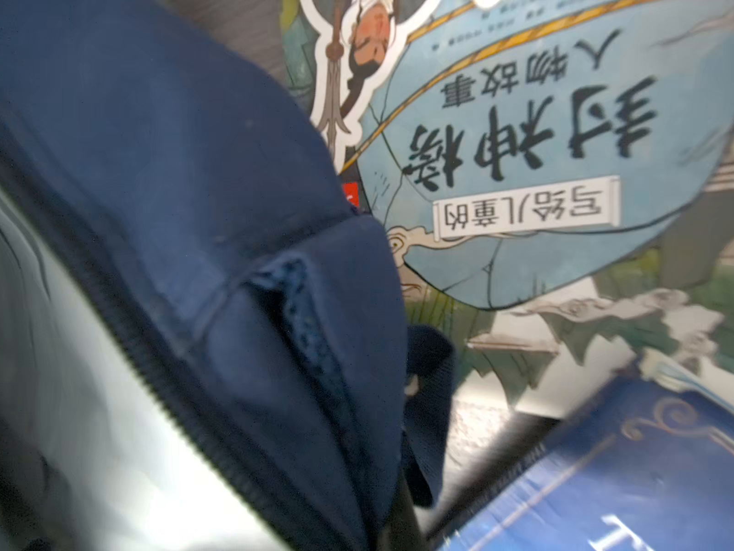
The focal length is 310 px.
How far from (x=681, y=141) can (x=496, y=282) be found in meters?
0.06

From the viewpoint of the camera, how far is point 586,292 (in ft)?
0.33

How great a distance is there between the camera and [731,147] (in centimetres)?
8.4

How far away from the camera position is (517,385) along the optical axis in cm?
11.5

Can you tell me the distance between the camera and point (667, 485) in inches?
3.37

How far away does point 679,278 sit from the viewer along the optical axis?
9.1 cm

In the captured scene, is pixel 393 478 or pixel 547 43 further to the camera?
pixel 547 43

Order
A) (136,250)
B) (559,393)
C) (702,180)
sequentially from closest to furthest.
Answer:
(136,250)
(702,180)
(559,393)

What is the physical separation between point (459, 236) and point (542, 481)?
0.08m

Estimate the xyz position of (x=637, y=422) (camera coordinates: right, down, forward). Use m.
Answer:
(0.079, 0.040, 0.089)

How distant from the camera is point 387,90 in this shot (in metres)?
0.12

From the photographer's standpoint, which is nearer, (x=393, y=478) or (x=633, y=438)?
(x=393, y=478)

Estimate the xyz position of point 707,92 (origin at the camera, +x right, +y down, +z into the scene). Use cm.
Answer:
(9.4, -4.7, 8.4)

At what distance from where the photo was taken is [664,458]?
0.09 meters

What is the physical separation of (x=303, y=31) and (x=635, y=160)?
0.13 m

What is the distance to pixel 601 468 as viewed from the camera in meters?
0.09

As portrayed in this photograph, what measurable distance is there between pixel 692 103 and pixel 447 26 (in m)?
0.08
